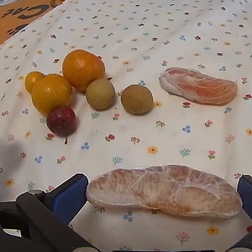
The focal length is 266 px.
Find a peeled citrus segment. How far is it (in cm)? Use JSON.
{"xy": [167, 192], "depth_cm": 12.9}
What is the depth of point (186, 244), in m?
0.15
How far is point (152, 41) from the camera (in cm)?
31.8
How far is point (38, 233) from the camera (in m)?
0.06
